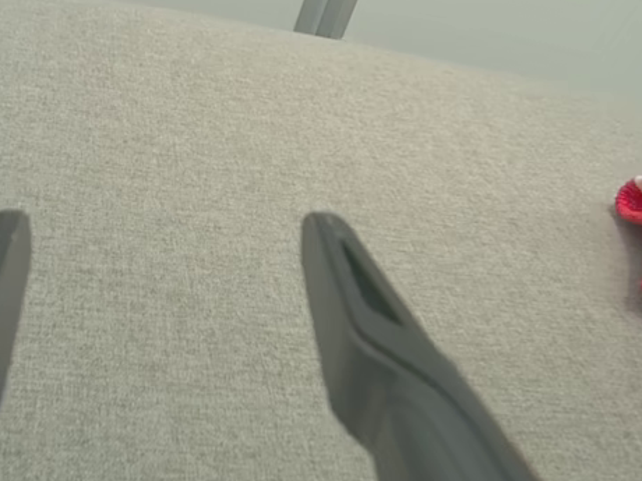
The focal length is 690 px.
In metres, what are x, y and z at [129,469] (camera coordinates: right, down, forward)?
(-0.051, 0.062, 0.180)

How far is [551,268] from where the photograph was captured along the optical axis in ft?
1.05

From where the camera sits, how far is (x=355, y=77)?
16.51 inches

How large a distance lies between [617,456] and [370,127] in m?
0.19

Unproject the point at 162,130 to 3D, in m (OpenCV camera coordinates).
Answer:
(-0.069, -0.049, 0.298)

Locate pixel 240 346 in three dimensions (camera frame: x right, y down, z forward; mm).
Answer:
(-26, 34, 223)

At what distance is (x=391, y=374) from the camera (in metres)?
0.09

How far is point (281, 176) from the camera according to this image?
302 millimetres

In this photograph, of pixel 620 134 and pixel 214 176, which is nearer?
pixel 214 176

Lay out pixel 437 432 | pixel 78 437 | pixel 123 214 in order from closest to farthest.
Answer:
pixel 437 432
pixel 78 437
pixel 123 214

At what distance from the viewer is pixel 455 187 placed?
34.7 centimetres

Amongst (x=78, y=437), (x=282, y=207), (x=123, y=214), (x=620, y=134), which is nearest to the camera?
(x=78, y=437)

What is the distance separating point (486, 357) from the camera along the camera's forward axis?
10.39 inches

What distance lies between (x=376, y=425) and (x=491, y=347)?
0.19 metres

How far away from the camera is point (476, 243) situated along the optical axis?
1.038 ft

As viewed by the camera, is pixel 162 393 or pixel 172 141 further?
pixel 172 141

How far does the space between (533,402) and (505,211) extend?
0.371ft

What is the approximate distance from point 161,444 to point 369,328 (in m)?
0.12

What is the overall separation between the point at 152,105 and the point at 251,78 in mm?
75

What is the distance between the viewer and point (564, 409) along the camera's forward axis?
260 mm

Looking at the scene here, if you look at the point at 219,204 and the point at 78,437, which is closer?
the point at 78,437

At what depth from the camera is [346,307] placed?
95 millimetres

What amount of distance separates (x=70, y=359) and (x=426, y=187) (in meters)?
0.20
